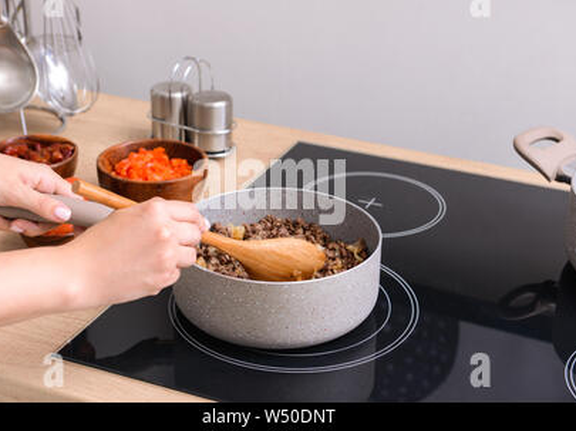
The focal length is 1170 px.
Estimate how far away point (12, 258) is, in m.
0.920
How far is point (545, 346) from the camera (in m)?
1.066
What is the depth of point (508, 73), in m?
1.879
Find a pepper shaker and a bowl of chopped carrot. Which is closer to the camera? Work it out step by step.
Pepper shaker: at (211, 121), depth ≈ 140.9 cm
Bowl of chopped carrot: at (154, 169), depth ≈ 127.5 cm
Compare the depths: 127.5 < 140.9
Closer to the camera: bowl of chopped carrot
